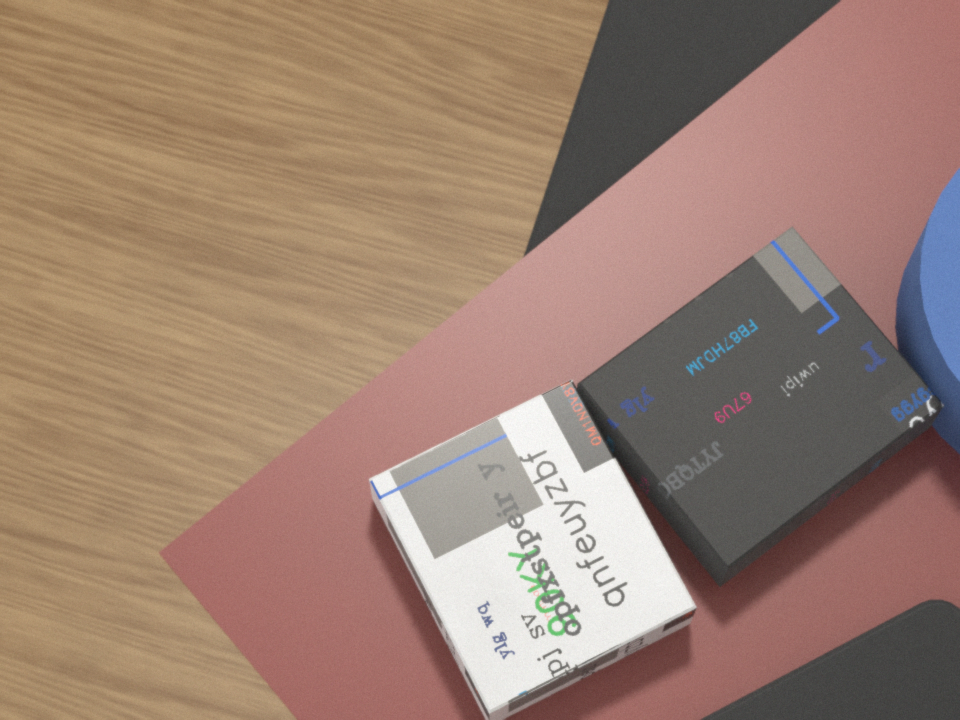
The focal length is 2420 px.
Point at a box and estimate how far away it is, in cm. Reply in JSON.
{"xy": [757, 405], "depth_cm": 75.5}
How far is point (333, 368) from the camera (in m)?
1.67
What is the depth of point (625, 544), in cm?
74.3
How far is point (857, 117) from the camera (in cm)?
81.3
